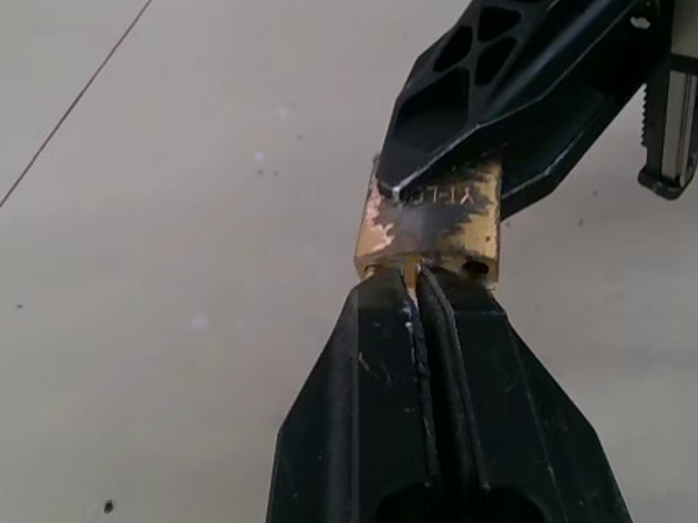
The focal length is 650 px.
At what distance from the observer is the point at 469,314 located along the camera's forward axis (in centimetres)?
7.6

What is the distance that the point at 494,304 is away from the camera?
0.262 feet

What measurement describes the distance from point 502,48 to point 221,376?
14.4cm

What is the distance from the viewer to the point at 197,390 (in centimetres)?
21.2

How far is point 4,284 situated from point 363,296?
203 mm

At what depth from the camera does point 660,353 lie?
0.739 ft

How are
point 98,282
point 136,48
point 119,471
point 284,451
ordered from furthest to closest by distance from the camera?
point 136,48
point 98,282
point 119,471
point 284,451

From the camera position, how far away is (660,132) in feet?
0.508

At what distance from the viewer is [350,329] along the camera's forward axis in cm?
7.5

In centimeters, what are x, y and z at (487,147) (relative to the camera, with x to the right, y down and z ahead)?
(2.4, -2.0, 11.1)

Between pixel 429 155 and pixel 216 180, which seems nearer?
pixel 429 155

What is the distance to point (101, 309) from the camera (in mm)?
234

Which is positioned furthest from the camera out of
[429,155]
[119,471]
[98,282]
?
[98,282]

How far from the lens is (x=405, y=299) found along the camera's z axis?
0.083m

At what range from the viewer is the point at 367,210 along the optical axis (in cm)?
11.3

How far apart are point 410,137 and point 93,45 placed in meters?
0.296

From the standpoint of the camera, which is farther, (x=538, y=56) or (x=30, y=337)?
(x=30, y=337)

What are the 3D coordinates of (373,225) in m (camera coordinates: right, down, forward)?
(0.004, -0.006, 0.110)

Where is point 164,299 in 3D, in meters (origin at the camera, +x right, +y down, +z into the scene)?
(-0.067, 0.014, 0.237)

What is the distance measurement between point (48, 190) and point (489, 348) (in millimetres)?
252

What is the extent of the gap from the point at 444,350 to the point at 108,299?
19.2 cm

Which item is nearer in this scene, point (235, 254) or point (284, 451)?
point (284, 451)
